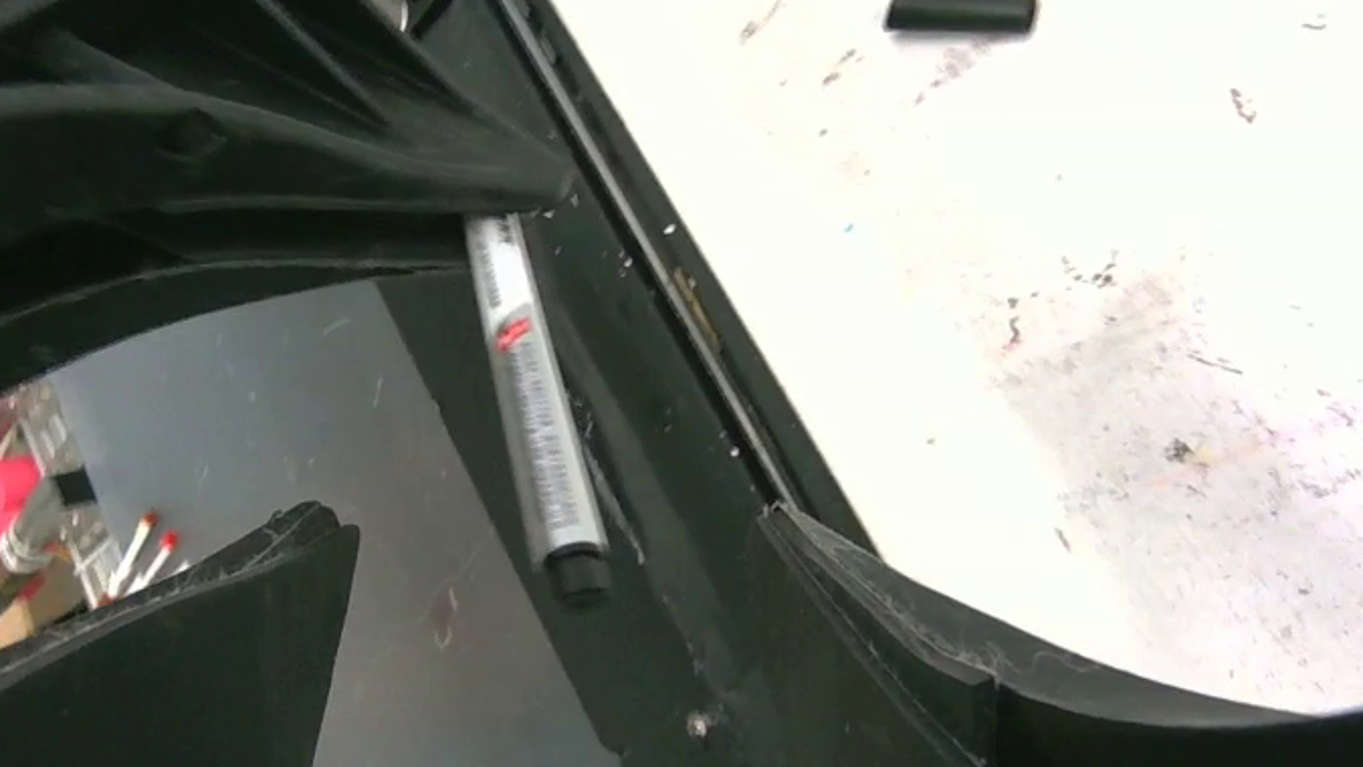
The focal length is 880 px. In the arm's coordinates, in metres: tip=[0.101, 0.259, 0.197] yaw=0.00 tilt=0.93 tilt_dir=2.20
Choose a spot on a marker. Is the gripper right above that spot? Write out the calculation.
Marker: pixel (544, 451)
Spot straight below the gripper: (900, 390)
Gap right in the picture ≈ 0.003 m
Gap up in the picture ≈ 0.013 m, ignoring height (the point only appears below the landing spot because of the viewpoint)
Picture right, in the arm's axes = (cos(yaw), sin(yaw)) = (cos(0.00), sin(0.00)) = (1.000, 0.000)
Picture up, in the arm's axes = (-sin(yaw), cos(yaw)) = (0.000, 1.000)
Move = gap right * picture right + gap up * picture up = 0.003 * (1.000, 0.000) + 0.013 * (0.000, 1.000) = (0.003, 0.013) m
New position = tip + move = (0.101, 0.259) + (0.003, 0.013) = (0.104, 0.272) m
Length of the move = sqrt(0.003^2 + 0.013^2) = 0.013 m
Lined up (within 0.02 m)? 0.013 < 0.02, so yes
